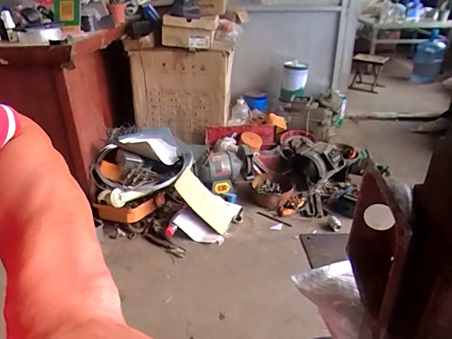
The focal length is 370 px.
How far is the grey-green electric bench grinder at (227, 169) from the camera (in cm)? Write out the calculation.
Opposite edges: (199, 179), (253, 154)
True span ≈ 28.4 cm
Span in the image = √((253 - 199)² + (179 - 154)²) = 60 px
Depth = focal length × true span / span in the image = 370 × 28.4 / 60 = 175.1 cm
